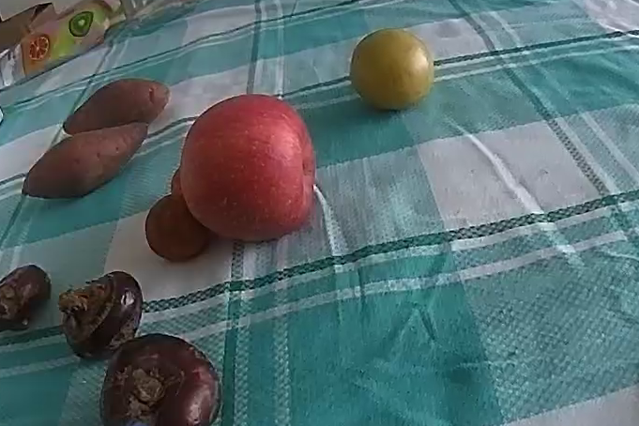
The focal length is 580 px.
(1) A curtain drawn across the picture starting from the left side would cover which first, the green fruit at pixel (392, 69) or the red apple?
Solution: the red apple
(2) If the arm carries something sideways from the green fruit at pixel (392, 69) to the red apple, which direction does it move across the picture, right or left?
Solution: left
